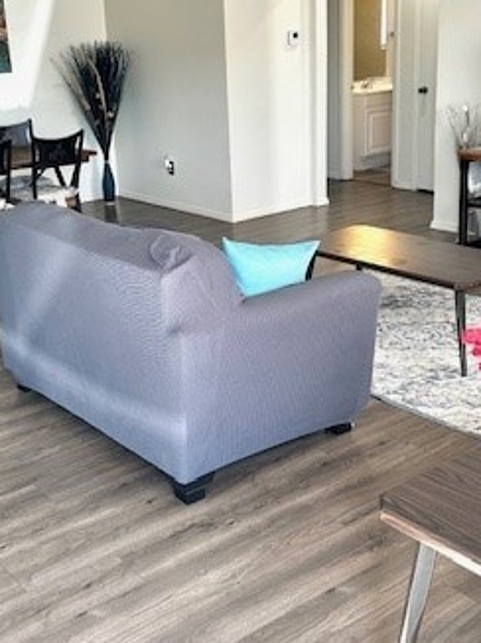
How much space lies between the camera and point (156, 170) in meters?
7.81

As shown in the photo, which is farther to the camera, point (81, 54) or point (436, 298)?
point (81, 54)

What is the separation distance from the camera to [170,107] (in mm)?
7394

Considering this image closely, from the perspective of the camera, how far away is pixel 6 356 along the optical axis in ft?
13.2

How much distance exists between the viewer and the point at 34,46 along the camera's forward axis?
7.50 metres

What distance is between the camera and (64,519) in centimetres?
302

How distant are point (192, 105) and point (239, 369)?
4.60 m

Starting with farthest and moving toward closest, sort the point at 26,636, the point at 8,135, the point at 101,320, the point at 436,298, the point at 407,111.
1. the point at 407,111
2. the point at 8,135
3. the point at 436,298
4. the point at 101,320
5. the point at 26,636

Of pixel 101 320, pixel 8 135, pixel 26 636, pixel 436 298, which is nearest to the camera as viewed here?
pixel 26 636

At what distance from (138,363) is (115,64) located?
5.26 metres

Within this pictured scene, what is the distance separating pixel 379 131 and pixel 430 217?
2389 millimetres

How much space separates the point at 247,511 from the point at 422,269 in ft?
5.38

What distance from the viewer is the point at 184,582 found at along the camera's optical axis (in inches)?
105

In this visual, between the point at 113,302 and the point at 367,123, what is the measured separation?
21.1 ft

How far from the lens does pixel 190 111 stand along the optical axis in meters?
7.18

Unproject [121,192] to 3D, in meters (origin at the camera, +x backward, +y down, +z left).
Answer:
(-8.35, -1.27, 1.17)

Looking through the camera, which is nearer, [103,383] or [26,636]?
[26,636]

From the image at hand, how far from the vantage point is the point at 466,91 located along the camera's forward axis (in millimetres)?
6128

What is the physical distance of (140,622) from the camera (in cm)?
251

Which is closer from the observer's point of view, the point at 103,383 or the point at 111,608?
the point at 111,608

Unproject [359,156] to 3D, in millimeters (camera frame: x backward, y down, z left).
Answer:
(-8956, -1719, -1237)

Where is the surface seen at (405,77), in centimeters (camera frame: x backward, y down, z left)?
(-783, -223, -150)

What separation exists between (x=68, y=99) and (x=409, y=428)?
5.44 meters
